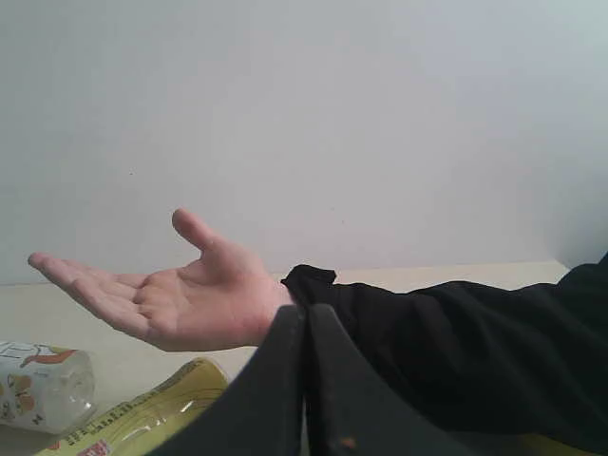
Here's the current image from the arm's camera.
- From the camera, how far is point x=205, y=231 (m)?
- 0.373 metres
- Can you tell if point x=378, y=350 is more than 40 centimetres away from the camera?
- no
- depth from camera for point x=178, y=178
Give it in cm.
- 67.7 centimetres
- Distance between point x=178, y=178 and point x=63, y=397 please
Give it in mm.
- 339 millimetres
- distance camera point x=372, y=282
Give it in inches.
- 27.1 inches
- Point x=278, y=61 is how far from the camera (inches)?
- 24.9 inches
